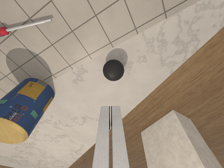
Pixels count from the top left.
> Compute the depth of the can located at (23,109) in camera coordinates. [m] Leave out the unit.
0.186
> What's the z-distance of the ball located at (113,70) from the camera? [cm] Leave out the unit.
18.8
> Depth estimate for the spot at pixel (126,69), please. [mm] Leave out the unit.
229
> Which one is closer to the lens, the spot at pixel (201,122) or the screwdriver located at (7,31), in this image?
screwdriver located at (7,31)
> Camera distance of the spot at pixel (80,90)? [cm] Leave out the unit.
26.4
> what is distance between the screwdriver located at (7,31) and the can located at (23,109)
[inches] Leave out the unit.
5.2
